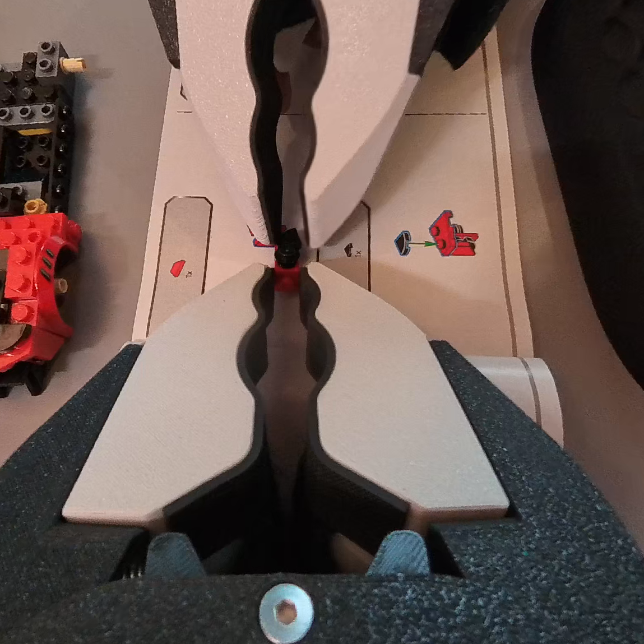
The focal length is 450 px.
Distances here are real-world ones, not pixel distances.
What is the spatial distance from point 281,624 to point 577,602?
0.035m

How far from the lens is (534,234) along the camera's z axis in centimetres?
15.9

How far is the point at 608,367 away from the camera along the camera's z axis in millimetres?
149

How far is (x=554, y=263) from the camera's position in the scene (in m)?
0.157

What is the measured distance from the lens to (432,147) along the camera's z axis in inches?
6.49

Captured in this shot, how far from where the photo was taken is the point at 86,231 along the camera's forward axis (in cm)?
15.4

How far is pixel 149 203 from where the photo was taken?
0.517 ft

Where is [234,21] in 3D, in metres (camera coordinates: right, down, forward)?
(-0.023, -0.078, 0.111)

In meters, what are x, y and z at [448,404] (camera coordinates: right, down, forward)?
(0.022, 0.014, 0.083)

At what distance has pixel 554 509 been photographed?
68 millimetres

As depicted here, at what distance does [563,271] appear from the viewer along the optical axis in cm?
15.6

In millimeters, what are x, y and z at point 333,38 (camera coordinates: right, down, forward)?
(2, -71, 108)

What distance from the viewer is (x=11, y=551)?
0.058 m
